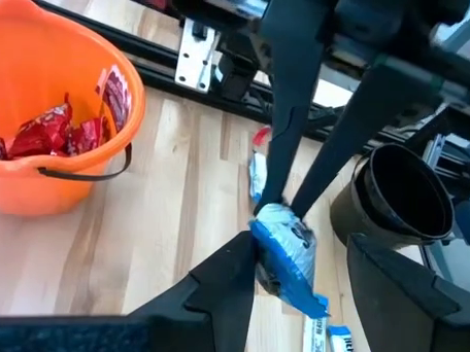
I want to know the distance between the gripper fingertips and the orange bucket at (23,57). [cm] A rough figure will do.
Answer: Around 34 cm
